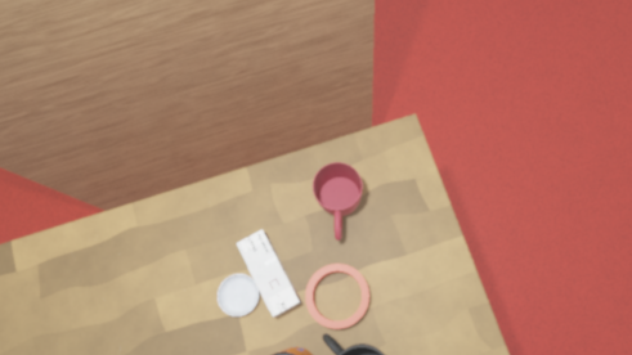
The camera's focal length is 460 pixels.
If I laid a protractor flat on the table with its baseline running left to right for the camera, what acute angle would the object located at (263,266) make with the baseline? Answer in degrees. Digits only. 62
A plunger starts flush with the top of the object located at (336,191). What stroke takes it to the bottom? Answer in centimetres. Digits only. 6.3
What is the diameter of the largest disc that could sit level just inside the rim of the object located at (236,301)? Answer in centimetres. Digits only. 6.2
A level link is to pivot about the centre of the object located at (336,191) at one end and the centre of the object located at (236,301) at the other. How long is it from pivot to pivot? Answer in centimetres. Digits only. 22.5
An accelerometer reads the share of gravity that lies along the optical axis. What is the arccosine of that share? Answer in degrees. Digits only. 18
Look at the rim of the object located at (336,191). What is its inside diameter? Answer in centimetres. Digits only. 7.4
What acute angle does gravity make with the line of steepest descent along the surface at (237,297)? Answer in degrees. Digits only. 90
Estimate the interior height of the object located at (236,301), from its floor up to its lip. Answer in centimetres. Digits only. 1.2
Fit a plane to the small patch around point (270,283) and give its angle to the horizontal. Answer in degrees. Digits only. 0
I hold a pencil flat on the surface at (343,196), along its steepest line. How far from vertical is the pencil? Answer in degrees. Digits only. 90
